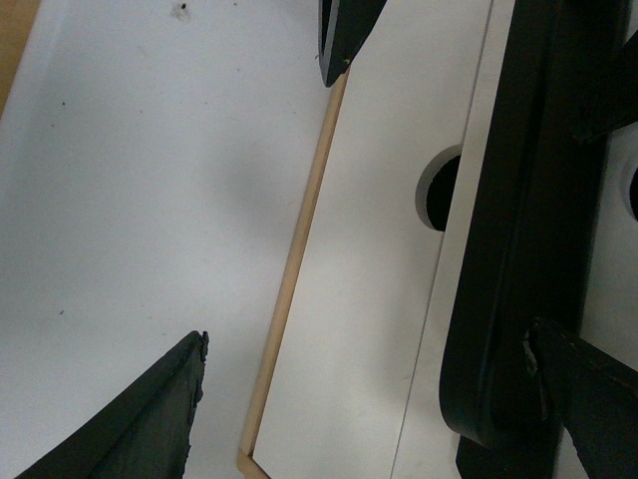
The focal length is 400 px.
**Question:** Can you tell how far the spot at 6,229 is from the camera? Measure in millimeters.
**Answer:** approximately 185 millimeters

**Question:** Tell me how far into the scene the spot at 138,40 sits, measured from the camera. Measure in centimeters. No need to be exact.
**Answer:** approximately 22 centimeters

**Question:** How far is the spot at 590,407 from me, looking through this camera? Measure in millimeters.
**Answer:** approximately 80 millimeters

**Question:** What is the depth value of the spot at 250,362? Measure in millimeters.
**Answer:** approximately 261 millimeters

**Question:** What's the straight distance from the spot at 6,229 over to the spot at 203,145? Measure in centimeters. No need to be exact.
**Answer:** approximately 11 centimeters

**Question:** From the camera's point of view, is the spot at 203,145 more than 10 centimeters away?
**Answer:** yes

